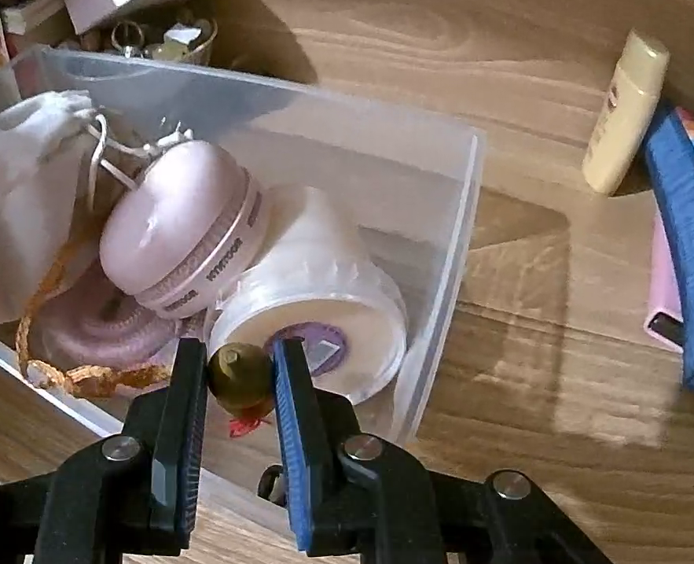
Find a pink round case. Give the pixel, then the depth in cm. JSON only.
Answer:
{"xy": [180, 231], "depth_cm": 13.8}

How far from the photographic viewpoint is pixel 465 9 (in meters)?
0.26

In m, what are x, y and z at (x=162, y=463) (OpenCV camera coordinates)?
(-0.030, 0.032, 0.074)

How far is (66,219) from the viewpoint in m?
0.14

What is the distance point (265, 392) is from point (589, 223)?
23.2 cm

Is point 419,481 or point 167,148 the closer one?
point 419,481

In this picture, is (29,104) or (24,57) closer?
(29,104)

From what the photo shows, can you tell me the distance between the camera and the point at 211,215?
141 mm

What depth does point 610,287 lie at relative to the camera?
237 mm

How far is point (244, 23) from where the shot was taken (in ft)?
0.99

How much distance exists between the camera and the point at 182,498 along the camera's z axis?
0.07 meters

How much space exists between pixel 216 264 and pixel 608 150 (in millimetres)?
243

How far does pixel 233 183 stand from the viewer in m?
0.15

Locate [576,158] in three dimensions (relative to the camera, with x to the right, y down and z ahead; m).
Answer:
(0.163, -0.078, 0.302)

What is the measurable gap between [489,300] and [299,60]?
0.21 meters

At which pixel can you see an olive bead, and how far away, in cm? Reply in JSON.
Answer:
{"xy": [233, 370], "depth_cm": 11.4}

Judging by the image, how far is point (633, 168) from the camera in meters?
0.30

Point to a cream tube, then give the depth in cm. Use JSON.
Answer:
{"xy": [622, 105], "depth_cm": 23.4}

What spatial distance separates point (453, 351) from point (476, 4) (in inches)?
8.08

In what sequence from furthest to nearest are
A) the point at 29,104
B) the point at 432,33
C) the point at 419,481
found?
the point at 432,33
the point at 29,104
the point at 419,481

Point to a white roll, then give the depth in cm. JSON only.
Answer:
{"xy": [321, 310], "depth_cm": 14.5}

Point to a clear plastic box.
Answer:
(258,90)
